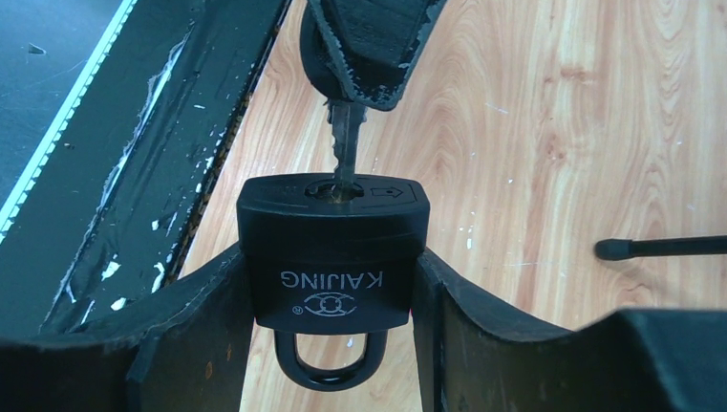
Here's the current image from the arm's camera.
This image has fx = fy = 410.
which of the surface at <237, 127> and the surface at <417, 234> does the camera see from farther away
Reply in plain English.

The surface at <237, 127> sits farther back.

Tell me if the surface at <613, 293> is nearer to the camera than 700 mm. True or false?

true

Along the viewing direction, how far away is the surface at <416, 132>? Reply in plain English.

Estimated at 363 mm.

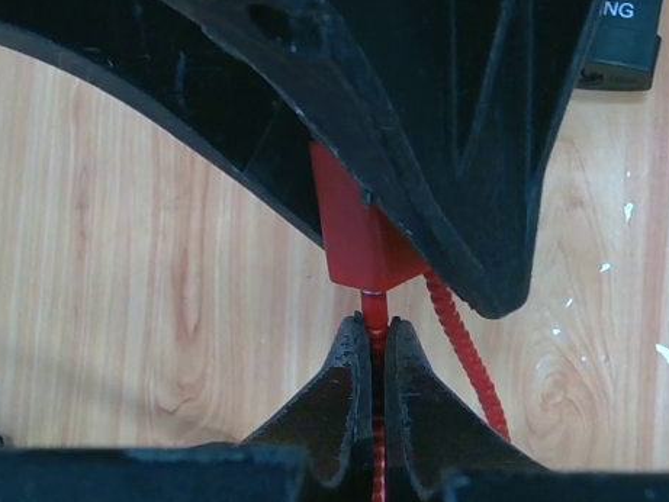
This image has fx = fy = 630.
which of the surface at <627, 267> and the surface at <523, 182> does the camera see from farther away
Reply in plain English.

The surface at <627, 267> sits farther back.

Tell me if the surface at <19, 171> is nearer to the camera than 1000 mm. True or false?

true

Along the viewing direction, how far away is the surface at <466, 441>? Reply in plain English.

Estimated at 78 mm.

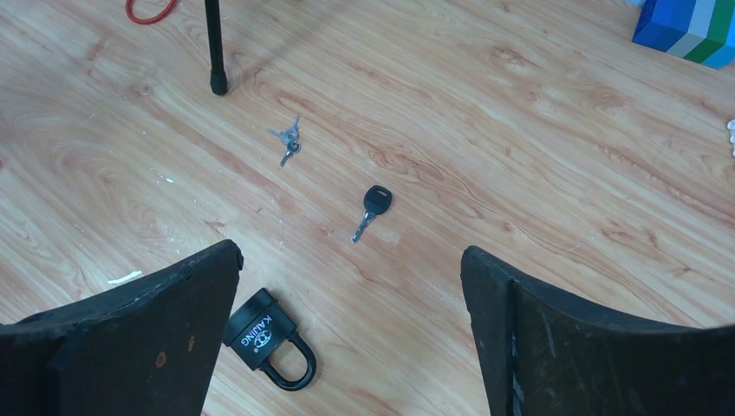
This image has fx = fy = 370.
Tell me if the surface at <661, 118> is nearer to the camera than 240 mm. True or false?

false

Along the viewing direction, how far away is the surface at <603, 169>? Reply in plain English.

Estimated at 386 mm.

